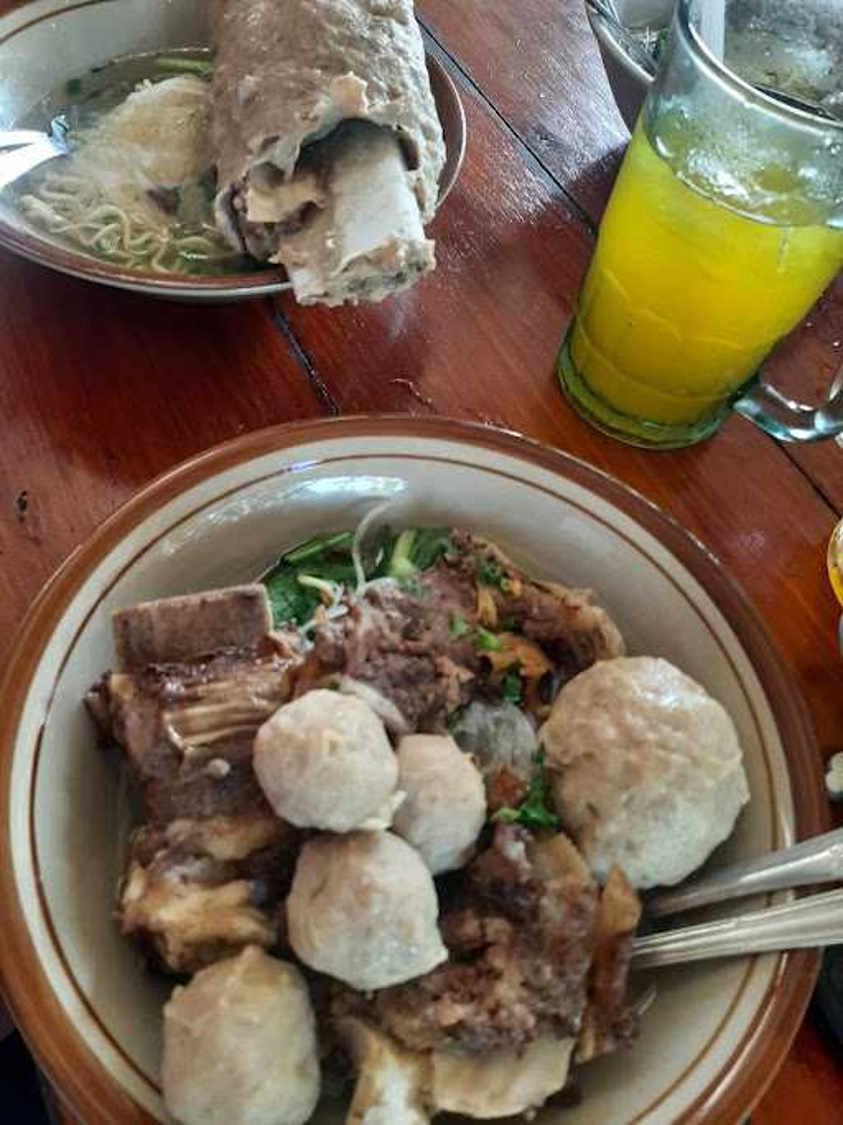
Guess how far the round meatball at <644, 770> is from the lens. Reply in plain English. The distance from the camera to the round meatball at <644, 770> is 391 mm.
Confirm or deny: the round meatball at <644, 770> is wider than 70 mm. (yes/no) no
